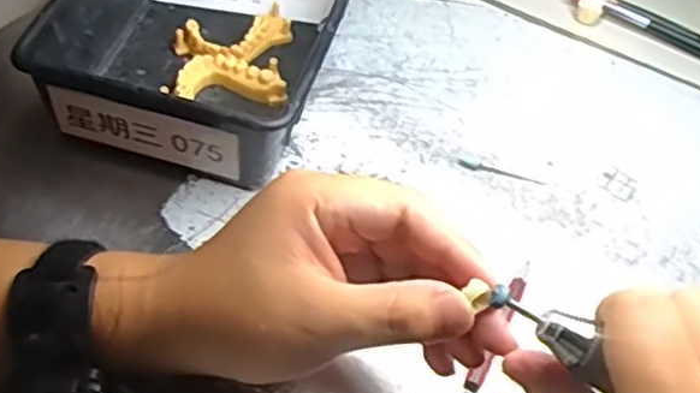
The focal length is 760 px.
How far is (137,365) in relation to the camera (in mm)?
305

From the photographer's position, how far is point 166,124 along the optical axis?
1.309 ft

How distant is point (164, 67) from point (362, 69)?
5.16 inches

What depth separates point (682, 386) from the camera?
240mm

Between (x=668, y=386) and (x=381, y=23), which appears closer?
(x=668, y=386)

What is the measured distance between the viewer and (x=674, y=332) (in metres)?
0.25

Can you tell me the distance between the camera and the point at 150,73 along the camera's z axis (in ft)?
1.57

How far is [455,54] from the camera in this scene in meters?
0.52

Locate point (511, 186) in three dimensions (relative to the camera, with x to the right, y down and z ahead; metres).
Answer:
(0.088, -0.006, 0.451)

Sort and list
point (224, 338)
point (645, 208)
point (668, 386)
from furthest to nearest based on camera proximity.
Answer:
point (645, 208) → point (224, 338) → point (668, 386)

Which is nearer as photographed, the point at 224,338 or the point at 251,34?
the point at 224,338

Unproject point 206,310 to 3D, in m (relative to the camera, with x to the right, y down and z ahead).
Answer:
(-0.055, 0.044, 0.290)

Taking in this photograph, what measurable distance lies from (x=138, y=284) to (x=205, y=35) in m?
0.25

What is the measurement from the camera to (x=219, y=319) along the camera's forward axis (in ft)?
0.94

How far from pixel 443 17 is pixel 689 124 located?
0.542 ft

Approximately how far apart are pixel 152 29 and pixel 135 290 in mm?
258

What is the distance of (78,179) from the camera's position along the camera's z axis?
42.2 centimetres

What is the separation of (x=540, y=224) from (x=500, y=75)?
120 millimetres

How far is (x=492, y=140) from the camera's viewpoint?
1.549 feet

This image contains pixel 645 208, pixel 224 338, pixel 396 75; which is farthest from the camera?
pixel 396 75

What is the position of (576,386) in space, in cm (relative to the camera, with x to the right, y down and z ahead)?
(7.3, 6.3, 27.8)

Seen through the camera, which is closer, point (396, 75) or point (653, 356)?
point (653, 356)

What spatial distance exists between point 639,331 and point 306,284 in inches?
4.17
